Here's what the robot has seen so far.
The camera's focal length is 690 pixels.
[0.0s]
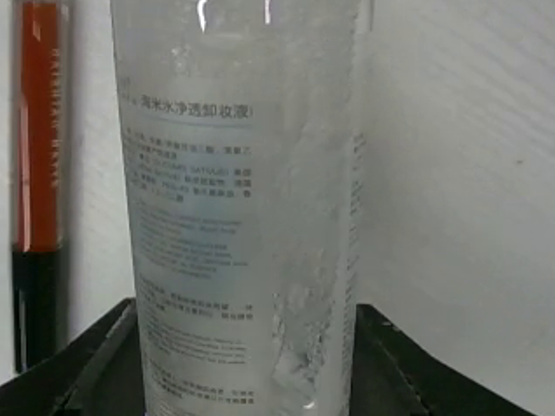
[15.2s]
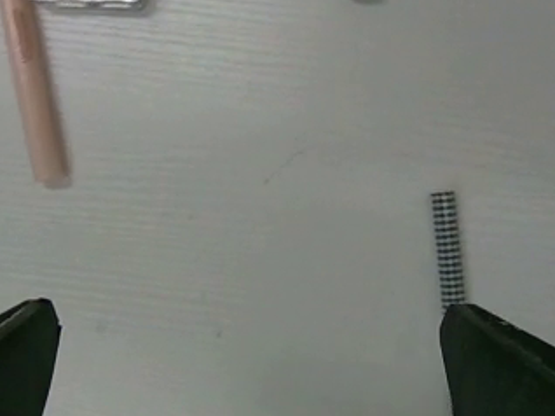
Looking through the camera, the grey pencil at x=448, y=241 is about 0.282 m away.
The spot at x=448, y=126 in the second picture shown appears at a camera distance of 0.284 m.
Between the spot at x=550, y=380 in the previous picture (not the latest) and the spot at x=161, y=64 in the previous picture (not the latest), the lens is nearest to the spot at x=161, y=64 in the previous picture (not the latest).
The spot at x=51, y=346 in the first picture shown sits 0.187 m from the camera.
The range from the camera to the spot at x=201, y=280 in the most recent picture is 0.297 m.
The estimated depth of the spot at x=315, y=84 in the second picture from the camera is 0.289 m.
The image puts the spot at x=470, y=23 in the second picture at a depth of 0.281 m.
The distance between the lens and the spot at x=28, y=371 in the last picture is 0.130 m.
